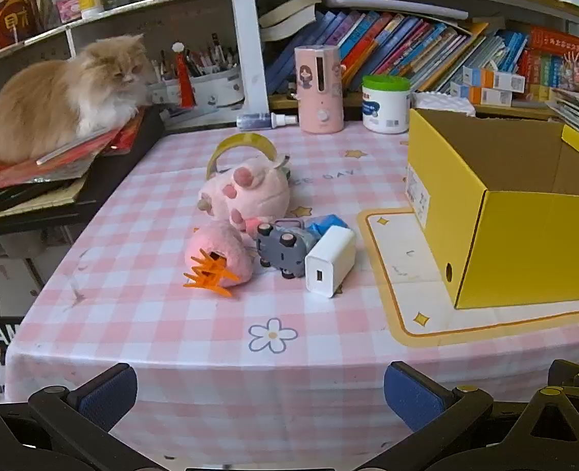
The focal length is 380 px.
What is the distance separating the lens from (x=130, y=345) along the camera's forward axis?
11.89 inches

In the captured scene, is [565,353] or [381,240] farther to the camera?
[381,240]

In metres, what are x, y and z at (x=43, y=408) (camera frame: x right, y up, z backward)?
(-0.059, -0.041, -0.071)

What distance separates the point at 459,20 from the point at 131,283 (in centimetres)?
85.7

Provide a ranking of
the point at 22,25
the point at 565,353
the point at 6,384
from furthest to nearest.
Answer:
the point at 22,25, the point at 6,384, the point at 565,353

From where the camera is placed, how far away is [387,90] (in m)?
0.645

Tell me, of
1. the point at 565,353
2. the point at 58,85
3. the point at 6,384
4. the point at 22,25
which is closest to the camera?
the point at 565,353

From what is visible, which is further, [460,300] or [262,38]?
[262,38]

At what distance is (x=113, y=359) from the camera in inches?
11.38

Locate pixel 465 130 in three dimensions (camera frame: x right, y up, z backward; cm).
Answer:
(22.1, 13.5, -43.2)

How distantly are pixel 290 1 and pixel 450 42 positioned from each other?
1.203 ft

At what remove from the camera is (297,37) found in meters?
0.756

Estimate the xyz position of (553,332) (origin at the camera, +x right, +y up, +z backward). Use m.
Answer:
(0.243, -0.080, -0.281)

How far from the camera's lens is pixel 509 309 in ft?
1.010

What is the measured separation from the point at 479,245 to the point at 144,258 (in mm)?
340

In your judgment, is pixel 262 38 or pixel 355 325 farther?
pixel 262 38

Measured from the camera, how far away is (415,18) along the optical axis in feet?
2.359

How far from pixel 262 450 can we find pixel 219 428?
2.02 inches

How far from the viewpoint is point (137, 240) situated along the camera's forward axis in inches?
17.40

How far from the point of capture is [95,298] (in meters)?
0.356

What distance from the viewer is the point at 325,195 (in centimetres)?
49.7

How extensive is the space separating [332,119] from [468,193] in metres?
0.452

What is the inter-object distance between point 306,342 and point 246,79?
0.591 meters
